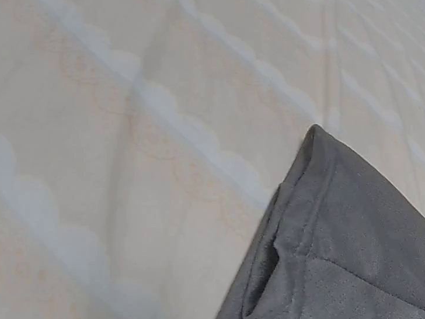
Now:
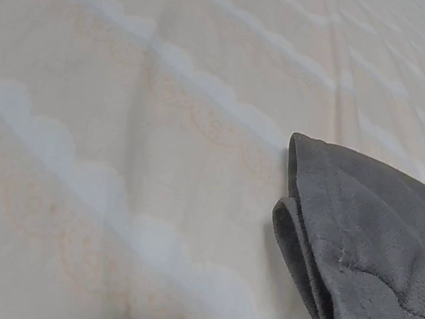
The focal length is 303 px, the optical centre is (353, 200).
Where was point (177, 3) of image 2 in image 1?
[164, 32]
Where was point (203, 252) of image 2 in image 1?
[181, 314]
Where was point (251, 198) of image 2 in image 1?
[228, 255]
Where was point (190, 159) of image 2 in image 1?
[170, 218]
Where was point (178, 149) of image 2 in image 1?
[158, 208]
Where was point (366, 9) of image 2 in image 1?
[367, 24]
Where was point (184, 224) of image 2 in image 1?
[163, 287]
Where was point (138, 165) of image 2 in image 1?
[119, 227]
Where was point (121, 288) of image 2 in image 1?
out of view
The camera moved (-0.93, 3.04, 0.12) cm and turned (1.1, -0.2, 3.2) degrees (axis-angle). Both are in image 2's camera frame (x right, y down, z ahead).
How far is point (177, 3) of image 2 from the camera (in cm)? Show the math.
In image 1: (164, 32)
Lens distortion: too large to triangulate
Estimated depth ≈ 14.9 cm
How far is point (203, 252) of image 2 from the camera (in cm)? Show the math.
In image 1: (181, 314)
Lens distortion: too large to triangulate
Estimated depth ≈ 9.9 cm
